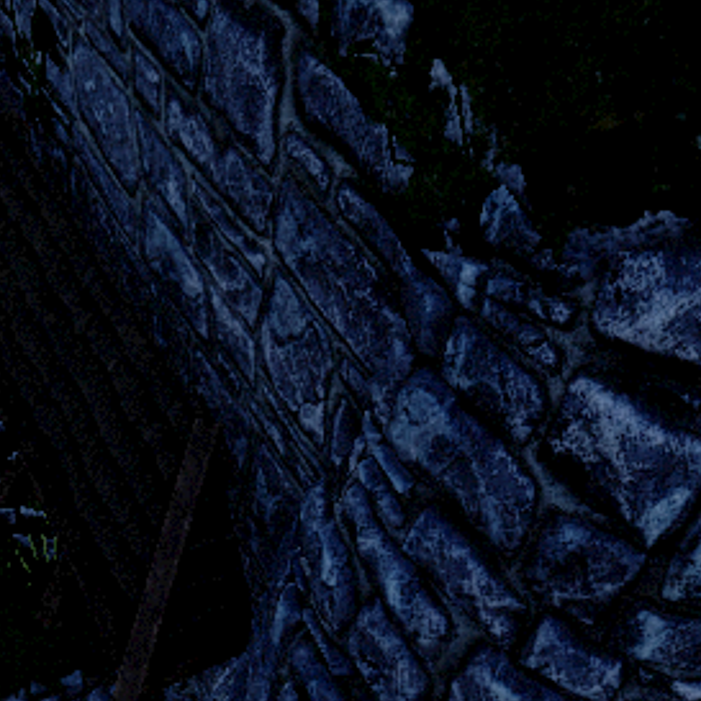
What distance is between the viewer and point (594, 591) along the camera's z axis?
2.72 meters

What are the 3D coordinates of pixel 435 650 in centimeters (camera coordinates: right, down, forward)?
(38, 130, 348)

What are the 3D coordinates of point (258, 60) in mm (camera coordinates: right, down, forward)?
(-389, -1351, 4108)

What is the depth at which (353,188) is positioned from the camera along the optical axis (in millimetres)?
3614

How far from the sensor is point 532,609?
3.02m

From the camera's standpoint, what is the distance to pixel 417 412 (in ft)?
10.9

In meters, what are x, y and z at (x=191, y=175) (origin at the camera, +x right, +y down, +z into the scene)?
(-0.88, -1.02, 5.23)

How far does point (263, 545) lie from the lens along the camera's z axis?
5763mm

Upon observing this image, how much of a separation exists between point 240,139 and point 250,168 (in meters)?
0.16

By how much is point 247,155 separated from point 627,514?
2.82 meters

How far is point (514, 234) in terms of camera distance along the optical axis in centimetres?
272

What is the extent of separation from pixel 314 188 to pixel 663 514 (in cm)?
224

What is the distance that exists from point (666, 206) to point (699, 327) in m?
0.36

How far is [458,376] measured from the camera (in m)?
3.03

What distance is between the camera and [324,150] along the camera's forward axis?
3751 millimetres

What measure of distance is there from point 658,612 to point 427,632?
1.16 m

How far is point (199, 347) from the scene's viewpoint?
589 centimetres
